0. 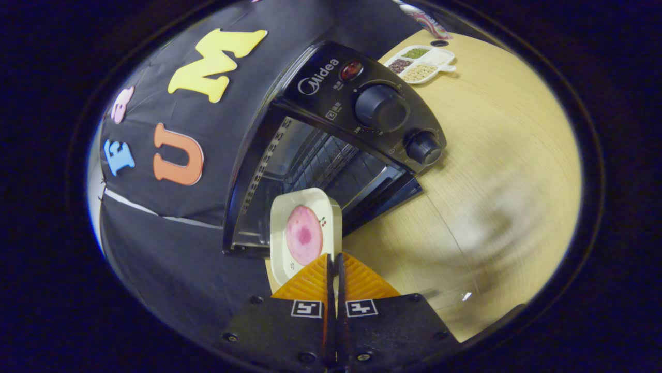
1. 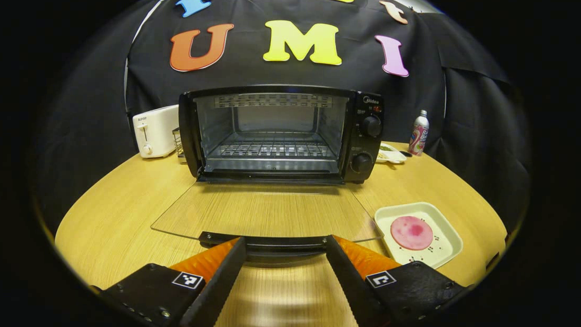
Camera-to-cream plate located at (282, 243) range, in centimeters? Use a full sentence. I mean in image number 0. The distance from the camera to the cream plate located at (282, 243) is 22.2 centimetres.
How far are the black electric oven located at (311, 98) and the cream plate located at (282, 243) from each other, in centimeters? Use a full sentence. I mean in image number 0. Between the black electric oven located at (311, 98) and the cream plate located at (282, 243), the distance is 21.1 centimetres.
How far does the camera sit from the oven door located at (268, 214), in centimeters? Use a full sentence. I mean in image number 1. The range from the camera to the oven door located at (268, 214) is 23.5 centimetres.
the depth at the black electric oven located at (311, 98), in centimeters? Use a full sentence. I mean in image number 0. The camera depth at the black electric oven located at (311, 98) is 9.1 centimetres.
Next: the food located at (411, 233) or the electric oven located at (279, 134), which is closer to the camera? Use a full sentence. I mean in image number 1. In the depth comparison of the food located at (411, 233) and the electric oven located at (279, 134), the closer one is the food.
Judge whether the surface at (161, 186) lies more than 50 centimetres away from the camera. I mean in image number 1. no
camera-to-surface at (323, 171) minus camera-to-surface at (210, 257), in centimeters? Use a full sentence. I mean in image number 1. Relative to the camera, the surface at (323, 171) is deeper than the surface at (210, 257) by 19.5 centimetres.
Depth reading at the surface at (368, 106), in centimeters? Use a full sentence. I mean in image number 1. The depth of the surface at (368, 106) is 22.3 centimetres.
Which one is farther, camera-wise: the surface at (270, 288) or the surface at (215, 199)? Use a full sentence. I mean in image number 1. Checking the surface at (270, 288) against the surface at (215, 199), the farther from the camera turns out to be the surface at (215, 199).
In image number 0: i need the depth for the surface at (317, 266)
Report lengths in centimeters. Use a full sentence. The distance from the camera to the surface at (317, 266) is 11.9 centimetres.
